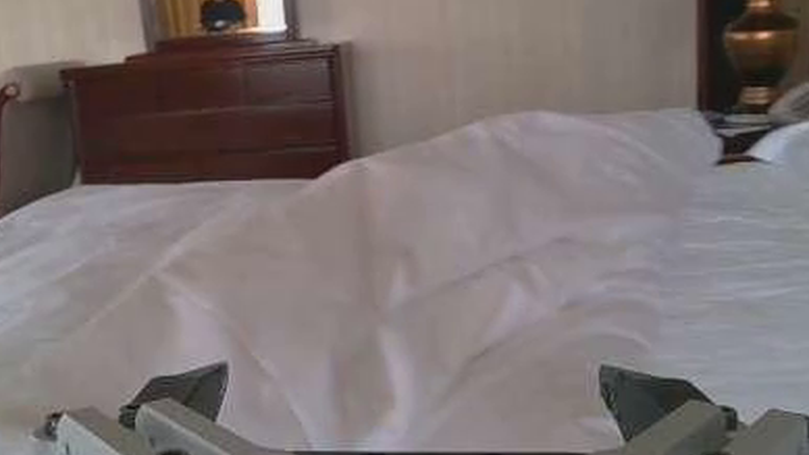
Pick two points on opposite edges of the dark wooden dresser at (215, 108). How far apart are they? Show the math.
Physical size ≈ 109.7 cm
Endpoints: (74, 112), (345, 105)
Size in the image = √((345 − 74)² + (112 − 105)²) = 271 px
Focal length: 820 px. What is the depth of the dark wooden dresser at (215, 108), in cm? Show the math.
Depth = focal length × physical size / size in the image = 820 × 109.7 / 271 = 331.9 cm
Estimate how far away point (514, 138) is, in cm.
81.5
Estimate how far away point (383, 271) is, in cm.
58.9
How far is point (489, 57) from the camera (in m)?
3.603
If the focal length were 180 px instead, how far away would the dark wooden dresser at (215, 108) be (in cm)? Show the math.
Depth = focal length × physical size / size in the image = 180 × 109.7 / 271 = 72.9 cm
